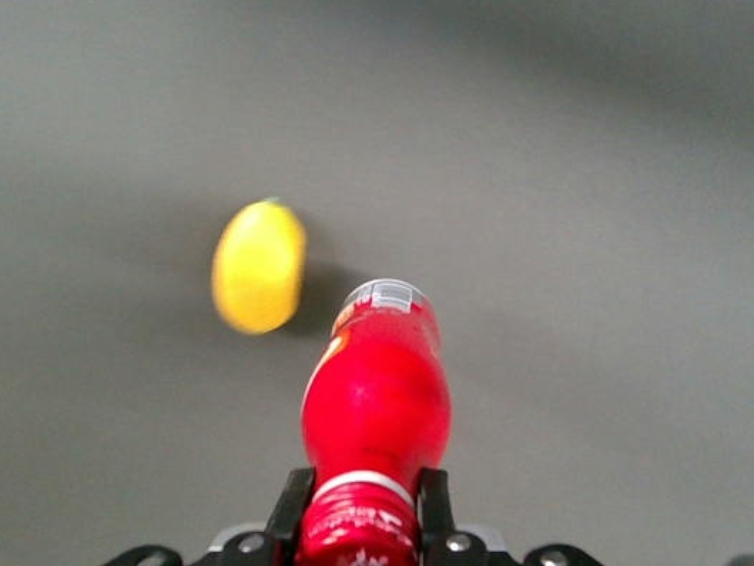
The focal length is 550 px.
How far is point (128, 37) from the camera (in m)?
0.34
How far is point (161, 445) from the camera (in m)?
0.41
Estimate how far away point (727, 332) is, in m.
0.40
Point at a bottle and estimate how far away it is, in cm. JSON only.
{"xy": [377, 412], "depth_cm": 15.3}
